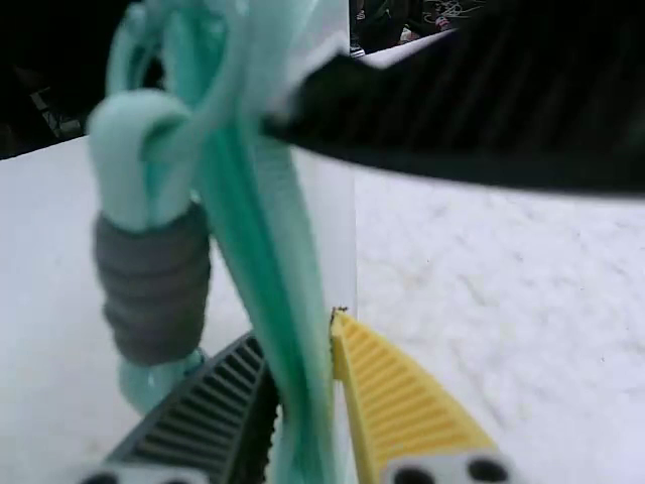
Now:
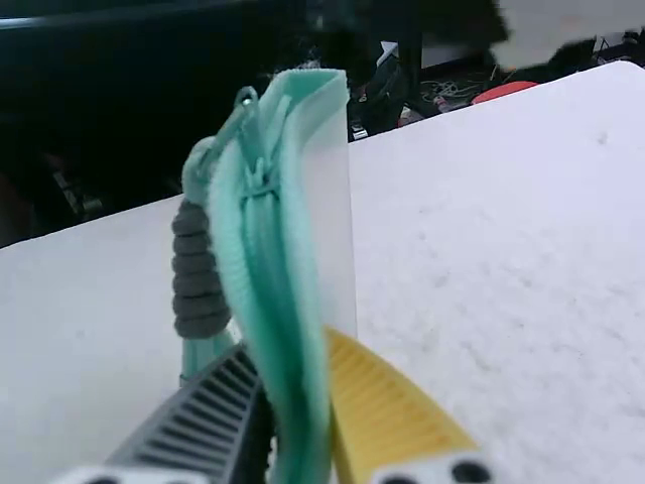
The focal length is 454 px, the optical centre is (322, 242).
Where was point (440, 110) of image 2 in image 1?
[442, 30]
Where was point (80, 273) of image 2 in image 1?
[56, 195]
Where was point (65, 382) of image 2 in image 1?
[44, 307]
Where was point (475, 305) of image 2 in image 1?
[473, 232]
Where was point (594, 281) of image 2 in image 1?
[599, 210]
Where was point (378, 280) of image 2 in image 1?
[373, 207]
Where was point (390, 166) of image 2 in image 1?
hidden
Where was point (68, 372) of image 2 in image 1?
[47, 297]
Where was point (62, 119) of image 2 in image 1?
[32, 29]
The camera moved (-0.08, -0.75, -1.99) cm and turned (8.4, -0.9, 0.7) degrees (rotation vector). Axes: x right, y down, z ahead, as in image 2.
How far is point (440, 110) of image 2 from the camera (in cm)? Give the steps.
In image 1: (442, 30)
Lens distortion: small
With the camera's turn undone = (442, 30) rotated by (-8.4, 0.9, -0.7) degrees = (441, 104)
Disparity in y = 104 - 110 = -6 px, too small to triangulate
Depth by eye: about 212.1 cm
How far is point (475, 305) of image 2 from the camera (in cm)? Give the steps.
In image 1: (473, 232)
Lens distortion: small
With the camera's turn undone = (473, 232) rotated by (-8.4, 0.9, -0.7) degrees = (482, 297)
Disparity in y = 297 - 305 = -8 px, too small to triangulate
Depth by eye: about 34.3 cm
